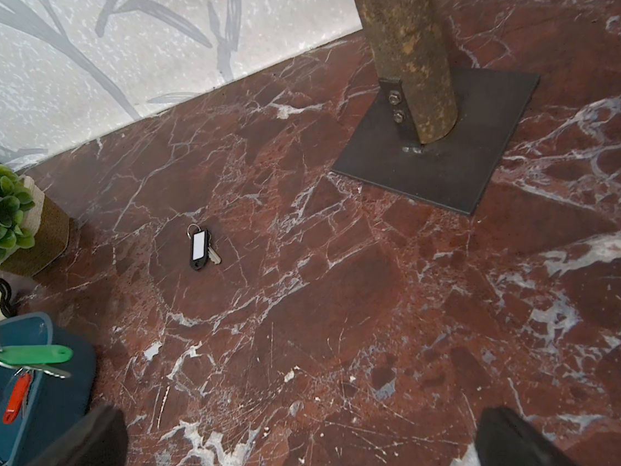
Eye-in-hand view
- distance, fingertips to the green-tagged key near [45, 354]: 33.0 cm.
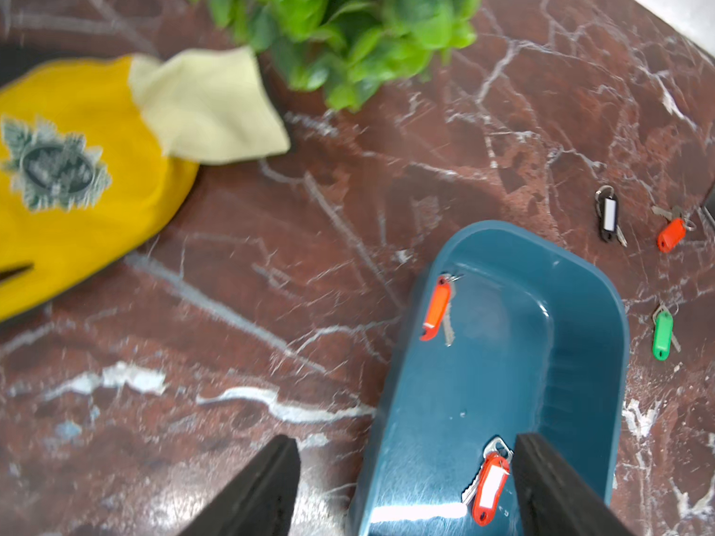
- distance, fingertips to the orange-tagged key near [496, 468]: 19.2 cm.
